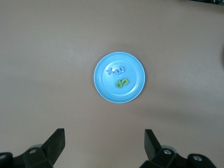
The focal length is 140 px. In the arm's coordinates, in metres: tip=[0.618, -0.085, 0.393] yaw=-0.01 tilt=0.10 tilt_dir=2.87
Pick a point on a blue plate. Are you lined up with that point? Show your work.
Blue plate: pixel (134, 68)
Going straight down, the gripper lands at: (119, 94)
Offset right in the picture ≈ 0.061 m
Offset up in the picture ≈ 0.105 m
Picture right, in the arm's axes = (cos(yaw), sin(yaw)) = (cos(-0.01), sin(-0.01)) = (1.000, -0.010)
Picture up, in the arm's axes = (-sin(yaw), cos(yaw)) = (0.010, 1.000)
Move = offset right × picture right + offset up × picture up = 0.061 × (1.000, -0.010) + 0.105 × (0.010, 1.000) = (0.062, 0.104) m
New position = tip + move = (0.618, -0.085) + (0.062, 0.104) = (0.680, 0.019) m
Distance to move = √(0.062² + 0.104²) = 0.121 m
Lined up (within 0.02 m)? 0.121 ≥ 0.02, so no
